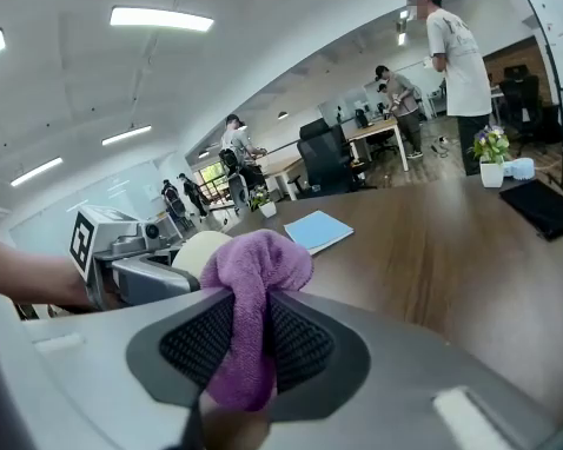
The purple cloth at pixel 250,284 and the point at 152,84: which one is nearer to the camera? the purple cloth at pixel 250,284
Give an estimate of the distance between the purple cloth at pixel 250,284 and the point at 216,325. 0.029 meters
Determine whether the point at 211,323 is positioned at a distance of less than 0.05 meters from the camera. Reply YES or NO. NO
Which object lies further away from the lens, the point at 216,325 or the point at 230,59? the point at 230,59
